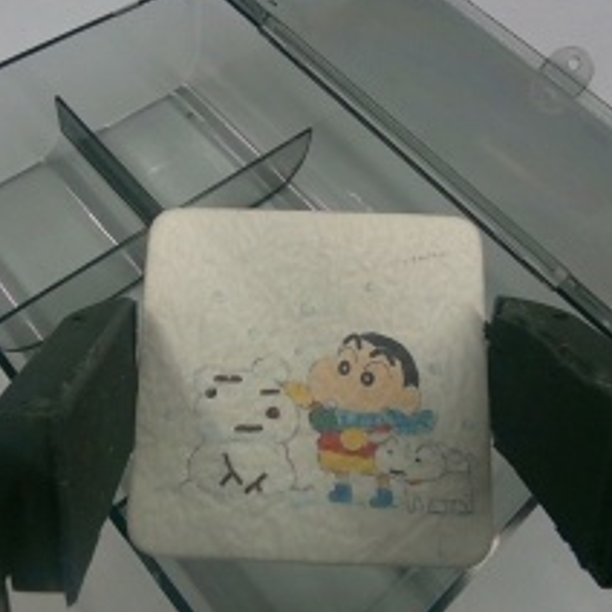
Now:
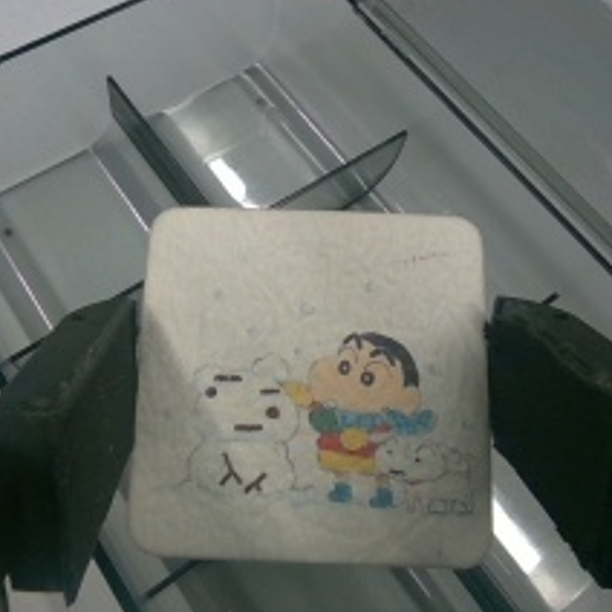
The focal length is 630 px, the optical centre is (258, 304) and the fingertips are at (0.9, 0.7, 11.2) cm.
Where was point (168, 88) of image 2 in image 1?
[107, 106]
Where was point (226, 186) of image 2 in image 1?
[167, 187]
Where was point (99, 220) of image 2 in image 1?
[57, 223]
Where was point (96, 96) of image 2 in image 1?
[45, 114]
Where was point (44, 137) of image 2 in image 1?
[2, 151]
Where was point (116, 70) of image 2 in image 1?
[63, 91]
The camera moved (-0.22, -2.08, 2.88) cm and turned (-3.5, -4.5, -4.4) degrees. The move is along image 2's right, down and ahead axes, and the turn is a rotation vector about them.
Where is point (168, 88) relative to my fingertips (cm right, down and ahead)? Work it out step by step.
In image 1: (107, 106)
Lens distortion: small
Without the rotation = (107, 106) rotated by (3.5, 4.5, 4.4) degrees = (173, 57)
Shift in y = 57 − 88 = -31 px
Pixels from centre = 57 − 304 = -247 px
Depth = (focal length × move down − pixels from centre × move ahead) / shift = (630 × (-2.08) − (-247) × 2.88) / (-31) = (-1310.4 − (-711.36)) / (-31) = -599.04 / (-31) = 19.3 cm
Right of the camera = (x − centre x) × depth / focal length = (168 − 258) × 19.3 / 630 = -2.8 cm
Down from the camera = (y − centre y) × depth / focal length = (88 − 304) × 19.3 / 630 = -6.6 cm
From the fingertips = (right, down, depth) − fingertips = (-2.8, -6.6, 19.3) − (0.9, 0.7, 11.2) = (-3.7, -7.3, 8.1) cm
Is that point where the fingertips would close? no
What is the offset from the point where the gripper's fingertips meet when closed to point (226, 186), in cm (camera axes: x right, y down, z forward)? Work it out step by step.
In image 1: (167, 187)
Lens distortion: small
Without the rotation = (167, 187) rotated by (3.5, 4.5, 4.4) degrees = (227, 143)
Shift in y = 143 − 186 = -43 px
Pixels from centre = 143 − 304 = -161 px
Depth = (focal length × move down − pixels from centre × move ahead) / shift = (630 × (-2.08) − (-161) × 2.88) / (-43) = (-1310.4 − (-463.68)) / (-43) = -846.72 / (-43) = 19.7 cm
Right of the camera = (x − centre x) × depth / focal length = (226 − 258) × 19.7 / 630 = -1.0 cm
Down from the camera = (y − centre y) × depth / focal length = (186 − 304) × 19.7 / 630 = -3.7 cm
From the fingertips = (right, down, depth) − fingertips = (-1.0, -3.7, 19.7) − (0.9, 0.7, 11.2) = (-1.9, -4.4, 8.5) cm
Is that point where the fingertips would close? no
